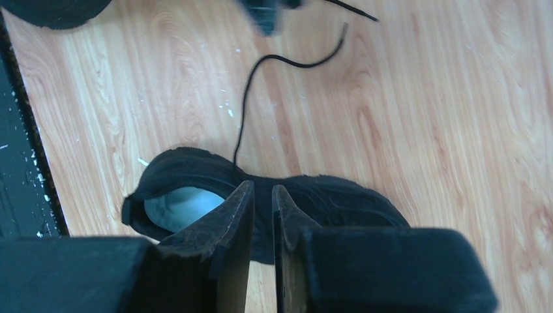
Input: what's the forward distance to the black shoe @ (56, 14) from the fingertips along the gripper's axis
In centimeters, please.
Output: 20.2 cm or so.
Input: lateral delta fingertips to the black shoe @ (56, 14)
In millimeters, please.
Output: That's 212 mm to the left.
